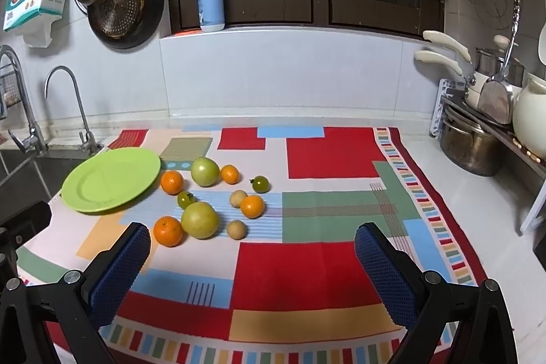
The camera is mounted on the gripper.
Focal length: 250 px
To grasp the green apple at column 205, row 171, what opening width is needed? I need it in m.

0.050 meters wide.

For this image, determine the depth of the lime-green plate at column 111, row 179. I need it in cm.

Its depth is about 44.8 centimeters.

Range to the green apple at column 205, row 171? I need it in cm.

Approximately 41.1 centimeters.

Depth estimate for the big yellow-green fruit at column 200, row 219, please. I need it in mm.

Estimated at 308 millimeters.

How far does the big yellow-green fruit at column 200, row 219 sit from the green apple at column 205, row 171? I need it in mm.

Estimated: 117 millimeters.

